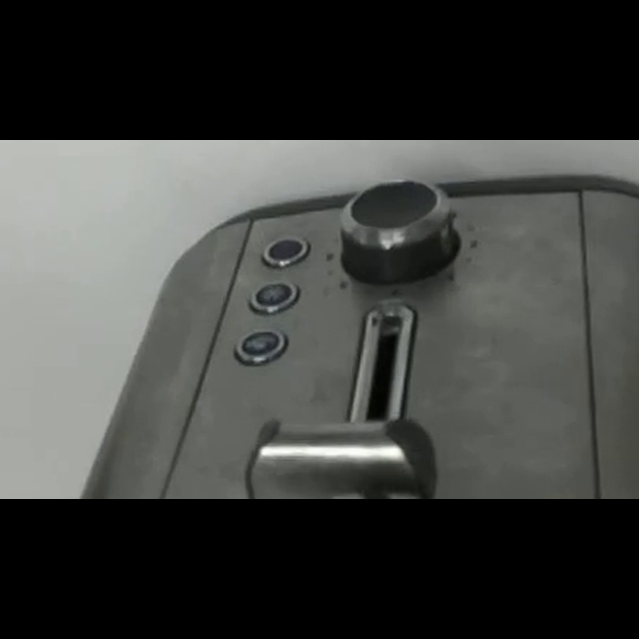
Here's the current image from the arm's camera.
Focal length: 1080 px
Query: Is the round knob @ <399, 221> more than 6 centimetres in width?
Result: no
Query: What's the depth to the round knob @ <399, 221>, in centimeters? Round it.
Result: 25
